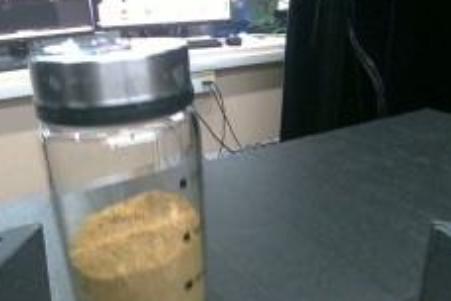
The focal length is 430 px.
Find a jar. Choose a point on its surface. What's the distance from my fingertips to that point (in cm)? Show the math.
Where the fingertips would meet: at (236, 236), depth ≈ 11.4 cm
Jar: at (113, 94), depth ≈ 13.6 cm
Forward = object depth - fingertip depth = 13.6 - 11.4 = 2.2 cm
Right of the fingertips ≈ -3.7 cm
Down from the fingertips ≈ -4.4 cm
Distance = √(forward² + right² + down²) = √(2.2² + (-3.7)² + (-4.4)²) = 6.2 cm
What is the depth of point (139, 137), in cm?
14.3
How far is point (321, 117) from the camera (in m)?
1.435
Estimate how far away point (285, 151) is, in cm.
35.7
